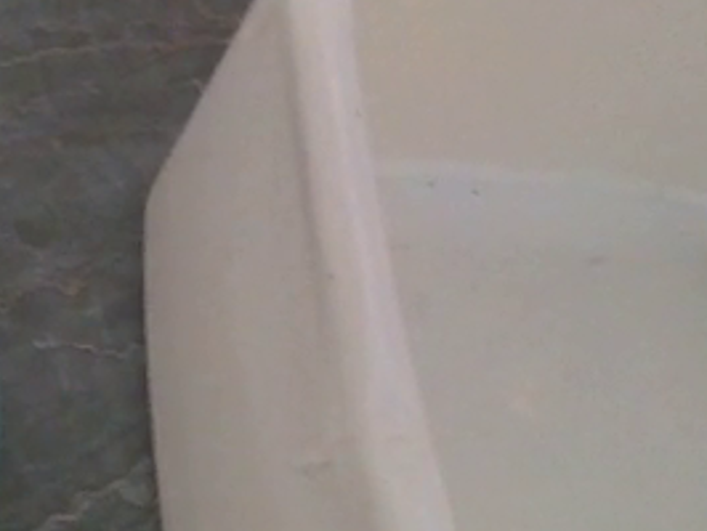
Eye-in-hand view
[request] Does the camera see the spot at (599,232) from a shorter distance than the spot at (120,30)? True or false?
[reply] false
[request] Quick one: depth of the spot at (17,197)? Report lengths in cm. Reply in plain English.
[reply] Looking through the camera, the spot at (17,197) is about 34.1 centimeters away.
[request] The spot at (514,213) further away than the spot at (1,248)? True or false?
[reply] true
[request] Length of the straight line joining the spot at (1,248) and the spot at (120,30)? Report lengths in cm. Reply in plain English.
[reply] Taking depth into account, the spot at (1,248) and the spot at (120,30) are 10.2 centimeters apart.
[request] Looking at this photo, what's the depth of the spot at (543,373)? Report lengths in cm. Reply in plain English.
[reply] From where the picture was taken, the spot at (543,373) is about 41.2 centimeters away.
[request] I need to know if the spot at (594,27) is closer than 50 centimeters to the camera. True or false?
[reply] true
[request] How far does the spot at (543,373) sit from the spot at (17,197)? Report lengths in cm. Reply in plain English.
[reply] The estimated distance from the spot at (543,373) to the spot at (17,197) is 20.6 centimeters.
